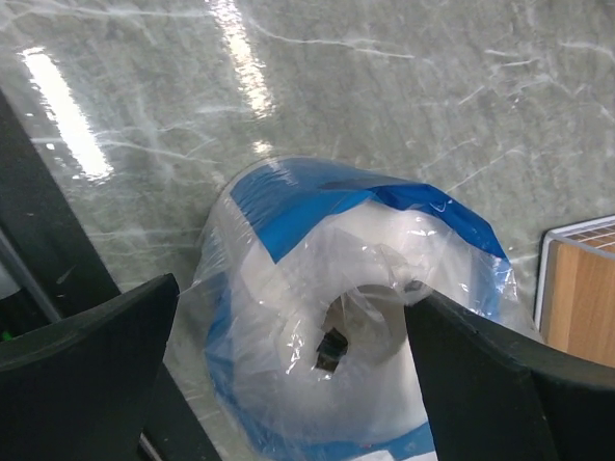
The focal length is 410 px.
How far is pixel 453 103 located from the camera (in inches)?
9.83

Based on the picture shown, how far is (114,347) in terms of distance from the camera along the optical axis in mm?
101

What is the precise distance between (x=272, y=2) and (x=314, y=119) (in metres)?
0.06

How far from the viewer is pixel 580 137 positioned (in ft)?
0.93

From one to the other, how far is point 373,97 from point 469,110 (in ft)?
0.22

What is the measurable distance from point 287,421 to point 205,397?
136 mm

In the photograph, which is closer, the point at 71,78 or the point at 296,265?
the point at 296,265

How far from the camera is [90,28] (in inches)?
7.37

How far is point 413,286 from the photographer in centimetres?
13.4

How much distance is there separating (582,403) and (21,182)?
23.5cm

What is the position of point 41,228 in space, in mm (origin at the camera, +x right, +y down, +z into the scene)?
(-138, -1, 207)

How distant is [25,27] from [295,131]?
0.13 meters

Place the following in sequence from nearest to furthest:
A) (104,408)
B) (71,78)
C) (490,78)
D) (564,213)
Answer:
(104,408) < (71,78) < (490,78) < (564,213)

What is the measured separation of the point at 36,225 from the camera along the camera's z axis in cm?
20.6

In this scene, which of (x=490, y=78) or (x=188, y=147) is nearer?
(x=188, y=147)

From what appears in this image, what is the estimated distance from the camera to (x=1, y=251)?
0.664 ft

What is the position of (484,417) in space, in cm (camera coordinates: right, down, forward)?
(3.6, 3.8, 8.2)

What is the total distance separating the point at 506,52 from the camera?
0.825 feet

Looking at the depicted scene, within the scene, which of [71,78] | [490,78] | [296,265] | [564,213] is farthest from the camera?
[564,213]

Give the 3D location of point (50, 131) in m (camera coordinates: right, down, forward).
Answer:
(-0.123, -0.048, 0.193)

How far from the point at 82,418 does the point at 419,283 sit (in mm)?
101

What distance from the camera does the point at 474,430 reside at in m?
0.09

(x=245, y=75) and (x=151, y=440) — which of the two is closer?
(x=245, y=75)
